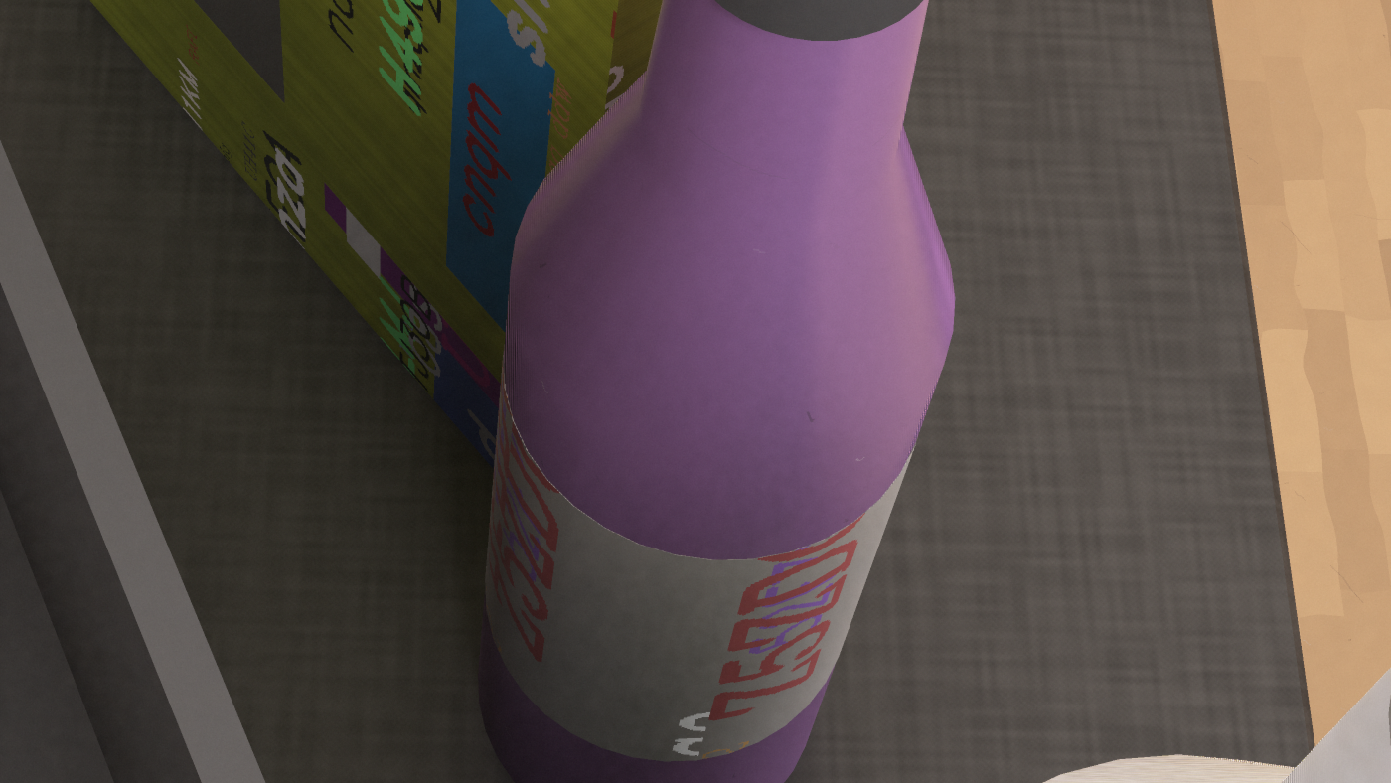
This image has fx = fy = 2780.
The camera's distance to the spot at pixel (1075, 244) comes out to 54.7 cm.
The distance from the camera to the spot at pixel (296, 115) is 49.0 cm.
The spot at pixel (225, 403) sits 51.2 cm from the camera.
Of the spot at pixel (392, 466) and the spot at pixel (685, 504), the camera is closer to the spot at pixel (685, 504).
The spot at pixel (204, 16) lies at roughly 50.0 cm from the camera.
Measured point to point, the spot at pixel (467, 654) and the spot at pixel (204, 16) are 12.4 cm apart.
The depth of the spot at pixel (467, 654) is 49.2 cm.
